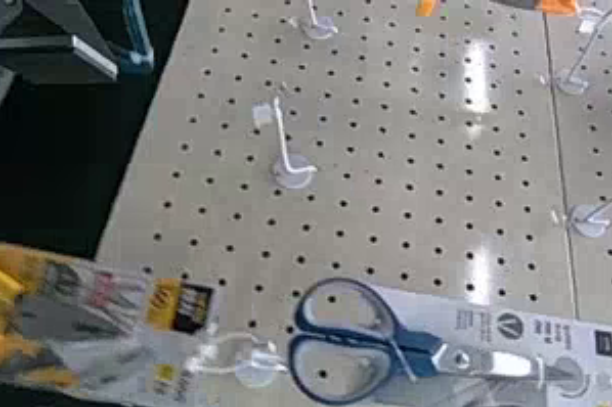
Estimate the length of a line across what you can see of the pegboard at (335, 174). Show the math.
True size ~ 40.0 cm
Endpoints: (127, 174), (557, 174)
Apparent size = 557 - 127 = 430 px
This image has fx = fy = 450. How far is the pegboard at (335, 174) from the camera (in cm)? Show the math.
Depth = focal length * true size / apparent size = 450 * 40.0 / 430 = 41.9 cm
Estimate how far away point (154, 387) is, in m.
0.244
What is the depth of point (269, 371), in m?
0.325
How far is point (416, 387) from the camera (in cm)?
25.6
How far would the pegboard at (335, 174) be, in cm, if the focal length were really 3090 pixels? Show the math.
Depth = focal length * true size / apparent size = 3090 * 40.0 / 430 = 287.4 cm
